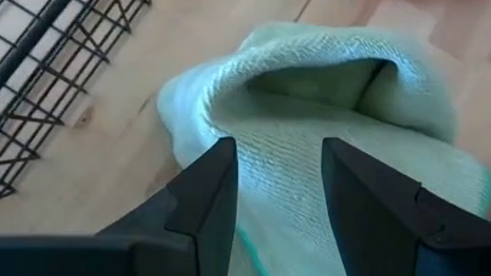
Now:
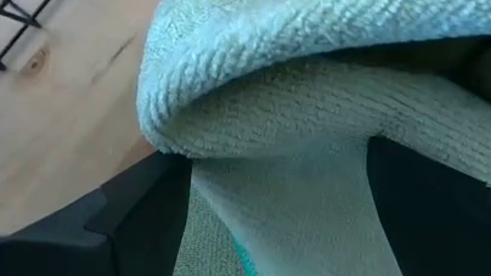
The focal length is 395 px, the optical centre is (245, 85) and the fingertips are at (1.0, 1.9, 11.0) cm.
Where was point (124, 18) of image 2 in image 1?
[145, 82]
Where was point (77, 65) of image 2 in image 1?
[114, 117]
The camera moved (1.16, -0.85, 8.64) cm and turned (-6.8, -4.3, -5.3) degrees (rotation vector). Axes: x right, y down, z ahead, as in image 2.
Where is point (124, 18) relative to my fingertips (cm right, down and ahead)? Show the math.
Match in image 1: (145, 82)
Lens distortion: small
Corrected for the turn = (145, 82) rotated by (6.8, 4.3, 5.3) degrees = (178, 27)
Parallax in x = 178 - 124 = 54 px
Pixels from centre = 178 - 245 = -67 px
Depth = (focal length * move right - pixels from centre * move ahead) / parallax = (395 * 1.16 - (-67) * 8.64) / 54 = (458.2 - (-578.88)) / 54 = 1037.08 / 54 = 19.2 cm
Right of the camera = (x - centre x) * depth / focal length = (124 - 245) * 19.2 / 395 = -5.9 cm
Down from the camera = (y - centre y) * depth / focal length = (18 - 85) * 19.2 / 395 = -3.3 cm
From the fingertips = (right, down, depth) - fingertips = (-5.9, -3.3, 19.2) - (1.0, 1.9, 11.0) = (-6.9, -5.2, 8.2) cm
Between the fingers? no
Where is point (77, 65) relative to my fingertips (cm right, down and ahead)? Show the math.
Match in image 1: (114, 117)
Lens distortion: small
Corrected for the turn = (114, 117) rotated by (6.8, 4.3, 5.3) degrees = (146, 59)
Parallax in x = 146 - 77 = 69 px
Pixels from centre = 146 - 245 = -99 px
Depth = (focal length * move right - pixels from centre * move ahead) / parallax = (395 * 1.16 - (-99) * 8.64) / 69 = (458.2 - (-855.36)) / 69 = 1313.56 / 69 = 19.0 cm
Right of the camera = (x - centre x) * depth / focal length = (77 - 245) * 19.0 / 395 = -8.1 cm
Down from the camera = (y - centre y) * depth / focal length = (65 - 85) * 19.0 / 395 = -1.0 cm
From the fingertips = (right, down, depth) - fingertips = (-8.1, -1.0, 19.0) - (1.0, 1.9, 11.0) = (-9.1, -2.9, 8.0) cm
Between the fingers? no
